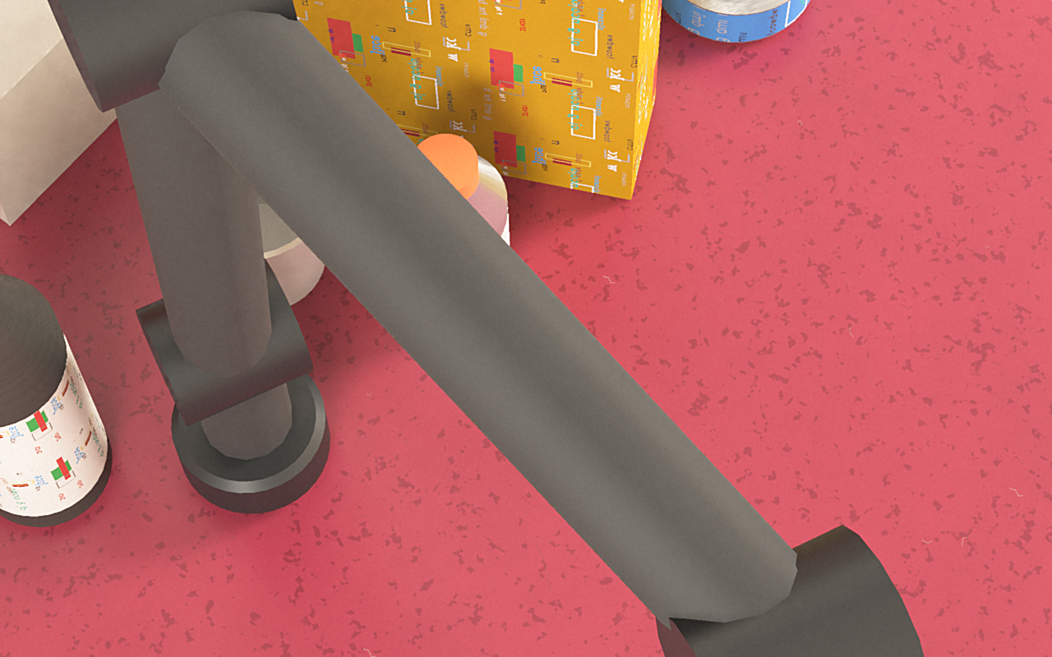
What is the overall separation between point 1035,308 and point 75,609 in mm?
480

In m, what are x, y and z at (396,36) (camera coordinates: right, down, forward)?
(-0.059, -0.134, 1.152)

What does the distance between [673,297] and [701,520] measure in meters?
0.529

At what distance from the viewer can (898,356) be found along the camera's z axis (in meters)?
1.207

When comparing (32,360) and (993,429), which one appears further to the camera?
(993,429)

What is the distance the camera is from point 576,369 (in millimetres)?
695

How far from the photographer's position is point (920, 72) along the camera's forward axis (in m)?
1.274

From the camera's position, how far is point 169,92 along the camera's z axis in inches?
27.36

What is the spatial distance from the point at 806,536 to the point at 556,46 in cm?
25.6

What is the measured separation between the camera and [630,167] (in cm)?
121.5

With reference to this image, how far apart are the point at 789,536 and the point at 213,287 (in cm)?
35.8

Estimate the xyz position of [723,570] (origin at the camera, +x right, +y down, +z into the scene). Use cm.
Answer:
(5.5, 6.7, 69.7)

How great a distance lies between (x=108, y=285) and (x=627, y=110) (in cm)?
27.1

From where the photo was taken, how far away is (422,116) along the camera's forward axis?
1.215 metres

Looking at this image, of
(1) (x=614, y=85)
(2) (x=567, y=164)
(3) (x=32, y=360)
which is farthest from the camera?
(2) (x=567, y=164)

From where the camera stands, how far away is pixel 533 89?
3.831 feet

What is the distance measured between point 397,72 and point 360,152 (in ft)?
1.639

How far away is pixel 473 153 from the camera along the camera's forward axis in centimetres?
112.3

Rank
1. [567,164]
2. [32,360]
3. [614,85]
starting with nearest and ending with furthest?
1. [32,360]
2. [614,85]
3. [567,164]

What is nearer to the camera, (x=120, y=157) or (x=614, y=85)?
(x=614, y=85)

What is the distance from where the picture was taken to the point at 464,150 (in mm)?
1124

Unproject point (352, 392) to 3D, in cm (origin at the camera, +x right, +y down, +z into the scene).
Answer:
(-8.3, 3.1, 120.4)
